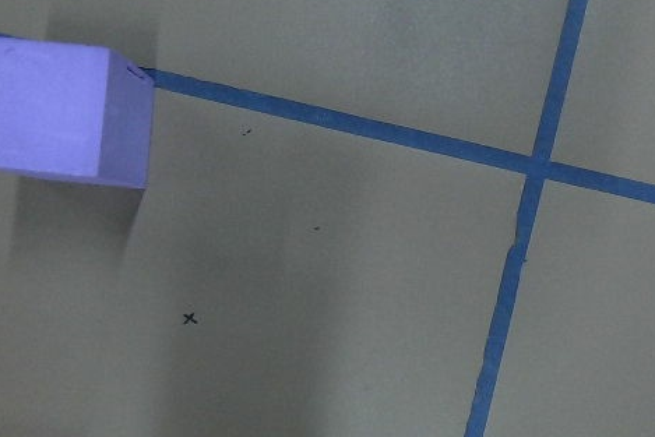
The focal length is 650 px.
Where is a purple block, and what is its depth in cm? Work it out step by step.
Location: (63, 110)
Endpoints: (57, 178), (70, 44)
Span in the image = √((70 − 57)² + (178 − 44)²) = 135 px
Real span ≈ 6.2 cm
Depth = focal length × real span / span in the image = 650 × 6.2 / 135 = 29.9 cm
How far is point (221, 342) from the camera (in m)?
0.35
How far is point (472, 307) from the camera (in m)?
0.35
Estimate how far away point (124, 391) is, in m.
0.35
